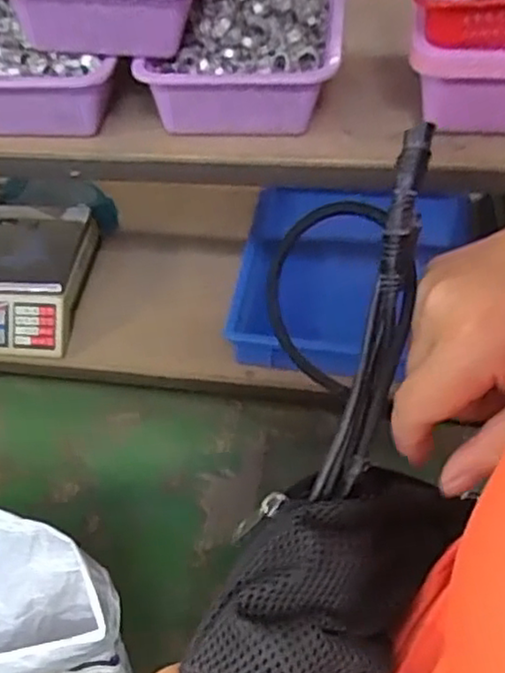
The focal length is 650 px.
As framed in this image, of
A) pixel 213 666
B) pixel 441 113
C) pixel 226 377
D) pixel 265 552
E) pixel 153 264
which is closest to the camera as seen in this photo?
pixel 213 666

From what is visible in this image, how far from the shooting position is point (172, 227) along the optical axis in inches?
53.02

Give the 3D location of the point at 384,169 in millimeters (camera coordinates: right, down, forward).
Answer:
(141, -175, 812)

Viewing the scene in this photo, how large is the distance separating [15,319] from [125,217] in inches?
12.90

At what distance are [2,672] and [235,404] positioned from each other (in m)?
0.884

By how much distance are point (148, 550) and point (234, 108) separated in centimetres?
69.9

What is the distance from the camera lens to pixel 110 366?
1.098 m

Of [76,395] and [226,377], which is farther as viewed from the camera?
[76,395]

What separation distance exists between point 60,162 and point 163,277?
0.448 m

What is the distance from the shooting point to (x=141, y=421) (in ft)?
4.259

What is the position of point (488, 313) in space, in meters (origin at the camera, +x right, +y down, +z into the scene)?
(0.085, -0.005, 0.259)

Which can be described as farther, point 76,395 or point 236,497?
point 76,395

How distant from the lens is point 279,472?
46.64 inches

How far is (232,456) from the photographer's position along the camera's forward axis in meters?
1.216

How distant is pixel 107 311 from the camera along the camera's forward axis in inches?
46.17

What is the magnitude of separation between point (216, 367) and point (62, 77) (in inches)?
19.21

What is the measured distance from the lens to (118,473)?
120.0 centimetres

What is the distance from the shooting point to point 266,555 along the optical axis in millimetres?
273

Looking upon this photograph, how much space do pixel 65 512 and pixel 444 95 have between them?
838mm

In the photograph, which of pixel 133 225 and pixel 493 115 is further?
pixel 133 225

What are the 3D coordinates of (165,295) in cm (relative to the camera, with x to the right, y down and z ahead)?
(-16.3, -6.7, 123.6)

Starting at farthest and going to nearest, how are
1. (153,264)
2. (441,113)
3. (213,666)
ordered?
(153,264)
(441,113)
(213,666)

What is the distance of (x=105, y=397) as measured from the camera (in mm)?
1317
